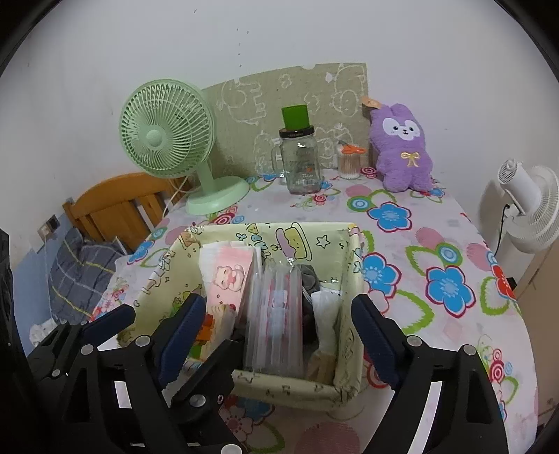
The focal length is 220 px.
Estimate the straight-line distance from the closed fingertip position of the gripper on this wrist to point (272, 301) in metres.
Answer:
0.05

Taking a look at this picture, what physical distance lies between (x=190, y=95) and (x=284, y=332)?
14.95 inches

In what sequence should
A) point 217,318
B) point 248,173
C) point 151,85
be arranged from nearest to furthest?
point 217,318, point 151,85, point 248,173

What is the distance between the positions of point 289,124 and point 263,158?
197 millimetres

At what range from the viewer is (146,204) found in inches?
27.11

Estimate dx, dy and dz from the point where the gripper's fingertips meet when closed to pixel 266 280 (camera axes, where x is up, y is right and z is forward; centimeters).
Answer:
(0.0, -1.1, 5.6)

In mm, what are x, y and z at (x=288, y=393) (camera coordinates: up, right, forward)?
(-84, 5, 95)

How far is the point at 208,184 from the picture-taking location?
1.634 feet

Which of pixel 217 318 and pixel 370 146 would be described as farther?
pixel 370 146

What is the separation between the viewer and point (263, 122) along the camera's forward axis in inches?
19.55

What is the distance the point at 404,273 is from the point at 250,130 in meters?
0.49

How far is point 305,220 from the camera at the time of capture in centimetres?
38.2

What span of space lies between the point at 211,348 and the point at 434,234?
0.35 metres

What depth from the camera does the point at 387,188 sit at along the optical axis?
1.314ft

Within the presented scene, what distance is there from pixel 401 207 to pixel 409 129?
185 millimetres

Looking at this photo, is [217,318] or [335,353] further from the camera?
[217,318]

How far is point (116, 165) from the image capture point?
2.018 feet

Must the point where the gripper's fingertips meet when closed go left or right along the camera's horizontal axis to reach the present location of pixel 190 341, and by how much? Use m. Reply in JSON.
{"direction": "left", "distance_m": 0.042}

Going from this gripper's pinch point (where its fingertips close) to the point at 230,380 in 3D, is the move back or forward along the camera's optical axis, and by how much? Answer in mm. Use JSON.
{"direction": "back", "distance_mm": 41}

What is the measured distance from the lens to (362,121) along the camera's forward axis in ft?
1.48

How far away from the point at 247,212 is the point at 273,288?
0.29m

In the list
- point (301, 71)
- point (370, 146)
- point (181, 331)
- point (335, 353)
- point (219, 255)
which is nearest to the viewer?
point (181, 331)

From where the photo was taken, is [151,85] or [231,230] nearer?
[231,230]

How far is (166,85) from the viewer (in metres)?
0.27

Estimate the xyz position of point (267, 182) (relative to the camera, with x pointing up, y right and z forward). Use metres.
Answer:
(0.146, -0.027, 0.541)

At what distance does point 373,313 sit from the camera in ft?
0.30

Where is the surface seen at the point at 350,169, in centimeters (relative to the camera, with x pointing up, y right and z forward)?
(16.1, 16.9, 46.3)
